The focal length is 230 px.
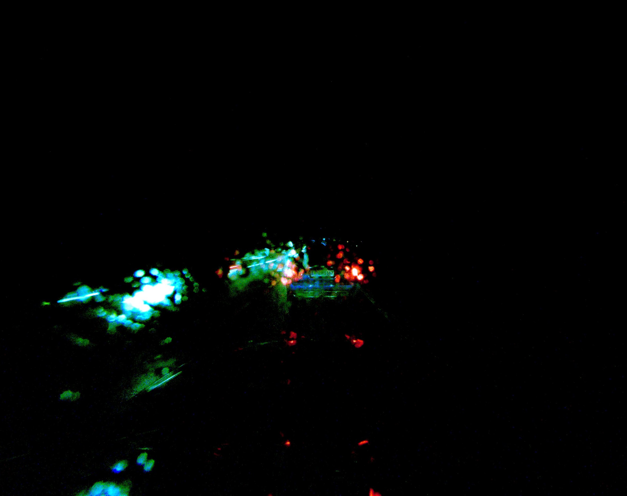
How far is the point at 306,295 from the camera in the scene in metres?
5.43

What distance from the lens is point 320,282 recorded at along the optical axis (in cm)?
537

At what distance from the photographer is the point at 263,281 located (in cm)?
1060

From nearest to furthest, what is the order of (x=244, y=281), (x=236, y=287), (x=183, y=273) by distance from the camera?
1. (x=183, y=273)
2. (x=236, y=287)
3. (x=244, y=281)

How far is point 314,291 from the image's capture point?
5.33 m

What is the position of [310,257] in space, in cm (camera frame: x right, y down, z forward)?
(-16, 24, 542)

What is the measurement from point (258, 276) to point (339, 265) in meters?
7.70

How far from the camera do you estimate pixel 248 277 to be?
10.5 meters

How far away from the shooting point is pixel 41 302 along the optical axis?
5.63m

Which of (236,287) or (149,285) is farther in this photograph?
(236,287)

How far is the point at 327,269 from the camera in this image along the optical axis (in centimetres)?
540

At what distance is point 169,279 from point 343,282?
3.89 m

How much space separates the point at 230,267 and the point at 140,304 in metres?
3.01

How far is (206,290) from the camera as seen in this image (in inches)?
234

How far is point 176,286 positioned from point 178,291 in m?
0.13

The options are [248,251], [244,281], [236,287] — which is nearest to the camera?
[236,287]

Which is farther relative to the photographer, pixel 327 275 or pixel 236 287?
pixel 236 287

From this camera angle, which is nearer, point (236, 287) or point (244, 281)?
point (236, 287)

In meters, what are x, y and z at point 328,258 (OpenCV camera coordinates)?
(0.24, 0.26, 5.42)

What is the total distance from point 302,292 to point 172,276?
298 cm

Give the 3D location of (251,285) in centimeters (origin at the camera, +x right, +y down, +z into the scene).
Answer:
(-269, 155, 957)

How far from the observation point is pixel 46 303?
5.49m

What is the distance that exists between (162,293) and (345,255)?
13.4 feet
